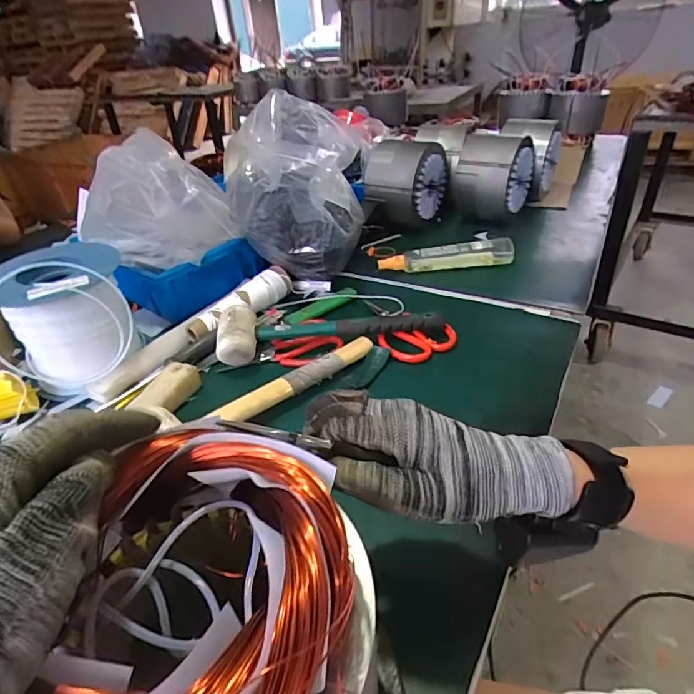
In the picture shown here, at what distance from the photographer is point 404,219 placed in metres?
0.874

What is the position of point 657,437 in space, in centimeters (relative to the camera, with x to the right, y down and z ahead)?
(95.6, 27.8, 142.3)

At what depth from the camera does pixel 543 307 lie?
63.8cm

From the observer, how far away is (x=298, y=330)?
58.1cm

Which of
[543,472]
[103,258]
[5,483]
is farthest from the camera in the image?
[103,258]

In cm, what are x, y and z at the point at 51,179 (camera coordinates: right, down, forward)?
(-149.2, -84.6, 233.3)

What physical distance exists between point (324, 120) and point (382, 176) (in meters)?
0.208

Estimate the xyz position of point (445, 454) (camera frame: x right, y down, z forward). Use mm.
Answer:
(55, 60, 258)

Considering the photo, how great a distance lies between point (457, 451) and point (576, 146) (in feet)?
4.787

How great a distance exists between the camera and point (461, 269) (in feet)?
2.419

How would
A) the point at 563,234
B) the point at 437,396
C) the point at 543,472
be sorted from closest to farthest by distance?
the point at 543,472, the point at 437,396, the point at 563,234

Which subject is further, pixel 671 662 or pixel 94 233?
pixel 671 662

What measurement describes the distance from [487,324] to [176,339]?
41.2 centimetres

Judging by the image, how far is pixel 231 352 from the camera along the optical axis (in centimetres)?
55.2

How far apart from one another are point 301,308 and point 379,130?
47.5 centimetres

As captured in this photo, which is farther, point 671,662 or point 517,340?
point 671,662

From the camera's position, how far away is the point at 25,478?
165 millimetres

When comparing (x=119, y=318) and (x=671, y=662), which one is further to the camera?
(x=671, y=662)

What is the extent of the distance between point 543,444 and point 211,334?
0.439 meters

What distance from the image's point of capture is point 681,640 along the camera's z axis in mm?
927

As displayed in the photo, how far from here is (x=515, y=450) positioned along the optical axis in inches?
10.93

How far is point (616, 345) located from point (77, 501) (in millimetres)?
1777

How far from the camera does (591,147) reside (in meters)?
1.305
